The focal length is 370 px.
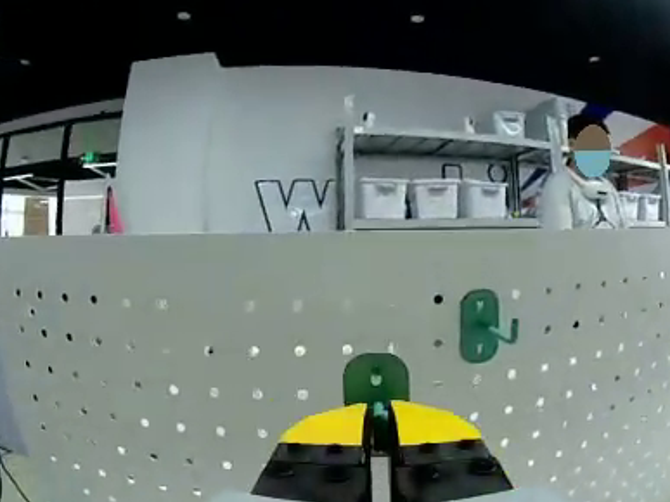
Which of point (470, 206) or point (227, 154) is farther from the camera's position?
point (227, 154)

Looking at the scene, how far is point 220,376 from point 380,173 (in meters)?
2.633

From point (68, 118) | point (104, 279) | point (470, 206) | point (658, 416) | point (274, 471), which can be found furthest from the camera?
point (68, 118)

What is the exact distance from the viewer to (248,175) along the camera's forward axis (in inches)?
103.23

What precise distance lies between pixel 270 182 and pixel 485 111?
6.236ft

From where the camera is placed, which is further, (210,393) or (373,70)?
(373,70)

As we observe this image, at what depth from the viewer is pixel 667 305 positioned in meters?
0.209

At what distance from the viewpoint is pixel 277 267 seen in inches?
7.65

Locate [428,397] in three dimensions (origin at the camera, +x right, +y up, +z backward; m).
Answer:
(0.053, -0.087, -0.199)

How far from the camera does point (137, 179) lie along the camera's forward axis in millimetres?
2424

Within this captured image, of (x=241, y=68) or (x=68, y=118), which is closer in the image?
(x=241, y=68)

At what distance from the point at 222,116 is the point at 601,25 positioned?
10.046ft

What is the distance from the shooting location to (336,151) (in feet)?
8.837

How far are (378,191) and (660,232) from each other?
6.350 ft

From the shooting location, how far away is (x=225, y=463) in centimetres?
19.4

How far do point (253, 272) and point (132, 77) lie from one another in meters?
3.126

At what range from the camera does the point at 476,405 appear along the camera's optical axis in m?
0.201

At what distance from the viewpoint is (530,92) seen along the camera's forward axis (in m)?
2.859

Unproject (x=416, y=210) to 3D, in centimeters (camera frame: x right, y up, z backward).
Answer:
(50.0, 25.0, -221.6)

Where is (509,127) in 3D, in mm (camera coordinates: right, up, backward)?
(1266, 903, -2351)

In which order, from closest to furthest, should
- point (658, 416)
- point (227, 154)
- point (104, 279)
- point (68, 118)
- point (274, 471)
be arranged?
point (274, 471), point (104, 279), point (658, 416), point (227, 154), point (68, 118)

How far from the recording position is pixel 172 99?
2491 millimetres

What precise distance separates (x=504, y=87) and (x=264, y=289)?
134.44 inches
